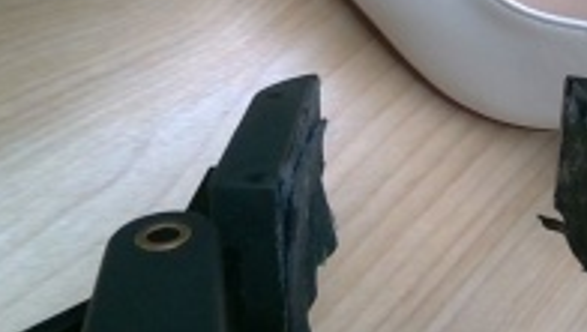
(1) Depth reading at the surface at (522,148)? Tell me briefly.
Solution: Depth: 17.9 centimeters.
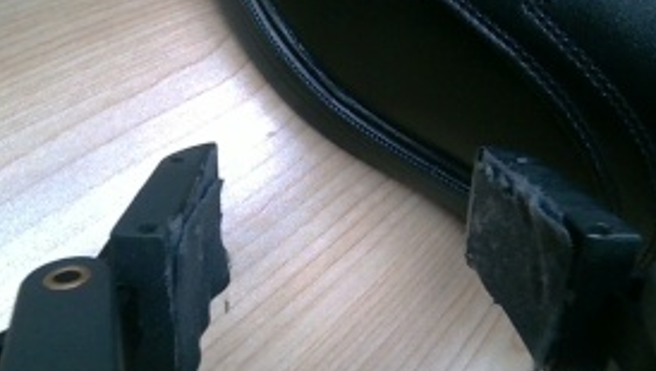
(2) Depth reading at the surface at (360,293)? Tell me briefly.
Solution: Depth: 14.8 centimeters.
